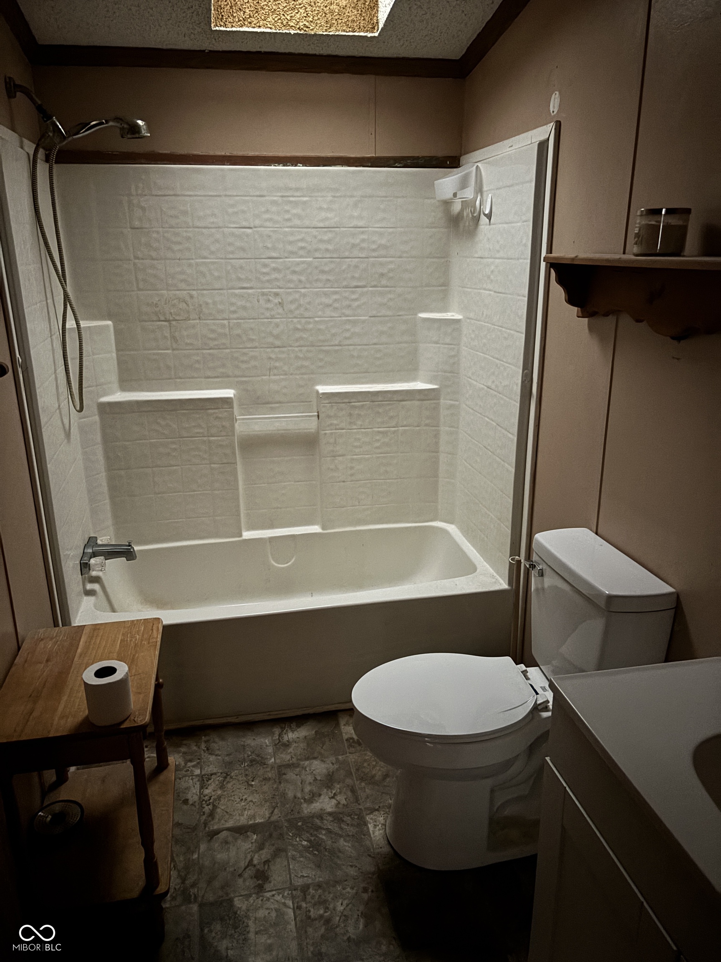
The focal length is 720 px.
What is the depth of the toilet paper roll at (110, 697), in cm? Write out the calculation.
Edges: (107, 660), (107, 725)
True span ≈ 14.0 cm
Apparent span = 725 − 660 = 65 px
Depth = focal length × true span / apparent span = 720 × 14.0 / 65 = 155.1 cm
